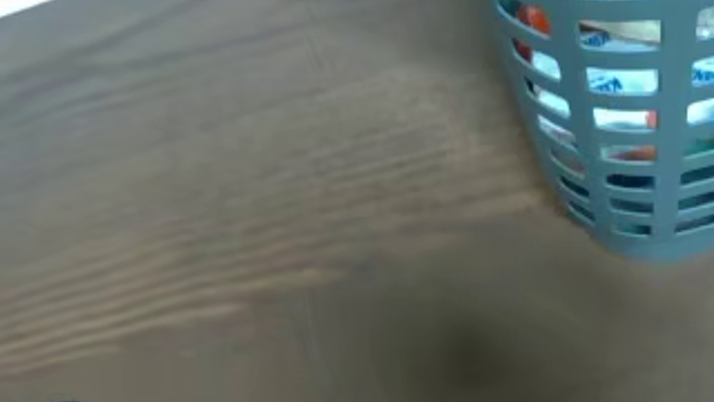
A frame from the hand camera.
The 3D distance between the surface at x=650, y=50 and the surface at x=63, y=74 comes to 0.49 m.
The 3D distance between the surface at x=168, y=224 and the surface at x=382, y=18 comes to 0.20 m.
The 3D distance between the surface at x=512, y=338 and the surface at x=503, y=324 comes to 0.01 m.
